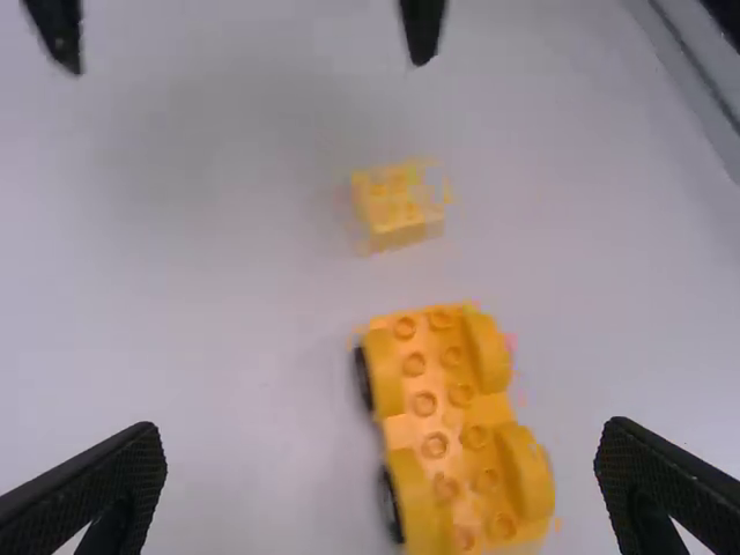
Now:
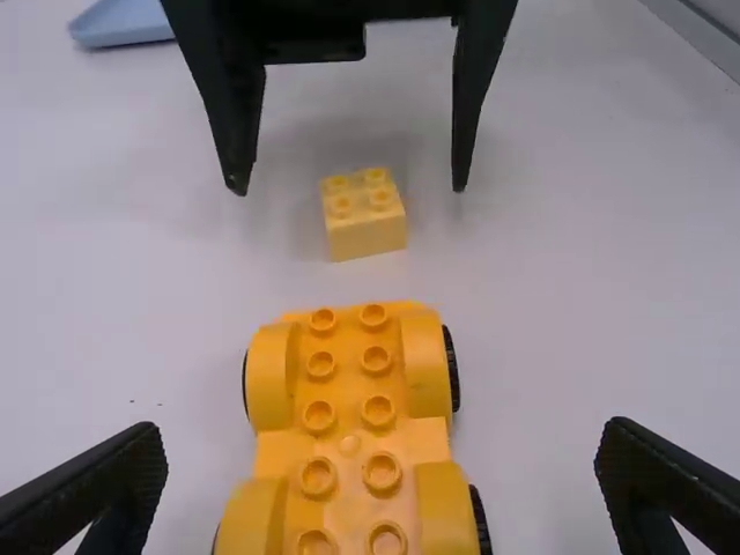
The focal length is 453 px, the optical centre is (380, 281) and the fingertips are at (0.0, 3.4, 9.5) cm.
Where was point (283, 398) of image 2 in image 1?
[399, 391]
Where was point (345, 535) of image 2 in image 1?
[461, 479]
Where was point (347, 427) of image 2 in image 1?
[444, 407]
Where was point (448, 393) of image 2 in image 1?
[507, 375]
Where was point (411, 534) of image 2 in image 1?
[501, 473]
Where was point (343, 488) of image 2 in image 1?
[452, 448]
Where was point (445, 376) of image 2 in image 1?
[505, 364]
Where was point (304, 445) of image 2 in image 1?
[419, 423]
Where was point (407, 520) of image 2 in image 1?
[497, 464]
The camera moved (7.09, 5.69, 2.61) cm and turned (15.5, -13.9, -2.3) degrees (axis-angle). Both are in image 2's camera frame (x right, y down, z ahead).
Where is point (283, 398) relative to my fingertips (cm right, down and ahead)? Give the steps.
In image 1: (399, 391)
Lens distortion: small
Without the rotation = (399, 391) rotated by (-15.5, 13.9, 2.3) degrees = (514, 546)
Parallax in x = 514 - 283 = 231 px
Pixels from centre = 514 - 380 = 134 px
Depth = (focal length * move right - pixels from centre * move ahead) / parallax = (453 * 7.09 - 134 * 2.61) / 231 = (3211.77 - 349.74) / 231 = 2862.03 / 231 = 12.4 cm
Right of the camera = (x - centre x) * depth / focal length = (283 - 380) * 12.4 / 453 = -2.7 cm
Down from the camera = (y - centre y) * depth / focal length = (398 - 281) * 12.4 / 453 = 3.2 cm
Offset = (right, down, depth) - fingertips = (-2.7, 3.2, 12.4) - (0.0, 3.4, 9.5) = (-2.7, -0.2, 2.9) cm
Would the fingertips close on that exact spot? no
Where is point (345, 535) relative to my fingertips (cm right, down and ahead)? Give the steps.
In image 1: (461, 479)
Lens distortion: small
Without the rotation = (461, 479) rotated by (-15.5, 13.9, 2.3) degrees = (598, 684)
Parallax in x = 598 - 345 = 253 px
Pixels from centre = 598 - 380 = 218 px
Depth = (focal length * move right - pixels from centre * move ahead) / parallax = (453 * 7.09 - 218 * 2.61) / 253 = (3211.77 - 568.98) / 253 = 2642.79 / 253 = 10.4 cm
Right of the camera = (x - centre x) * depth / focal length = (345 - 380) * 10.4 / 453 = -0.8 cm
Down from the camera = (y - centre y) * depth / focal length = (535 - 281) * 10.4 / 453 = 5.8 cm
Offset = (right, down, depth) - fingertips = (-0.8, 5.8, 10.4) - (0.0, 3.4, 9.5) = (-0.8, 2.4, 0.9) cm
Would the fingertips close on that exact spot? no
